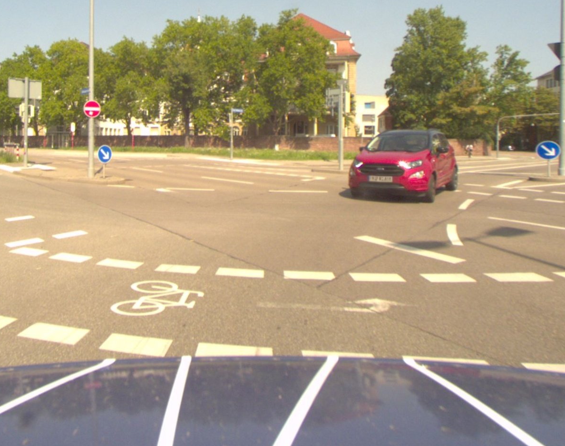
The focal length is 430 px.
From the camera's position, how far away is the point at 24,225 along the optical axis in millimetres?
7484

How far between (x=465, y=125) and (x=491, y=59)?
494 inches

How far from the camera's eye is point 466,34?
67361mm

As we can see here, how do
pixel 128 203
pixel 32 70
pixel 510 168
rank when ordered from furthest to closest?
pixel 32 70, pixel 510 168, pixel 128 203

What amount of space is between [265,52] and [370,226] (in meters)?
51.8

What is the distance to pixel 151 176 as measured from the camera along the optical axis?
16.5 metres

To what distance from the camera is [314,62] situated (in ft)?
178

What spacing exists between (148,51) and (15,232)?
56.5 m

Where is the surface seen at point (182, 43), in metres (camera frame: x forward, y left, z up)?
(60.35, 14.91, 26.68)

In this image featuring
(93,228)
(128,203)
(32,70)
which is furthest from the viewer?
(32,70)

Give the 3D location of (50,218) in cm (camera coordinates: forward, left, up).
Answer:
(819, 473, 1)

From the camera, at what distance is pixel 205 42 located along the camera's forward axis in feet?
176

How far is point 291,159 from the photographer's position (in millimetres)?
31063

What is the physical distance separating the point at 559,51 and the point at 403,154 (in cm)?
719

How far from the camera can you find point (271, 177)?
1748 centimetres

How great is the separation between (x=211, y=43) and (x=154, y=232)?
50.4 metres

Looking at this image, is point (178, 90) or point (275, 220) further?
point (178, 90)

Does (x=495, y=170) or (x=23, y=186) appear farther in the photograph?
(x=495, y=170)

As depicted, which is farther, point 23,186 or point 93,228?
point 23,186

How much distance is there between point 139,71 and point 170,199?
2188 inches

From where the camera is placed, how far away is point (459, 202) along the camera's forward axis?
1184 cm

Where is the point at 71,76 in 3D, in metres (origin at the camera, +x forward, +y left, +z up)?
(55.18, 30.36, 20.54)

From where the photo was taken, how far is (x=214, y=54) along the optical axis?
2042 inches
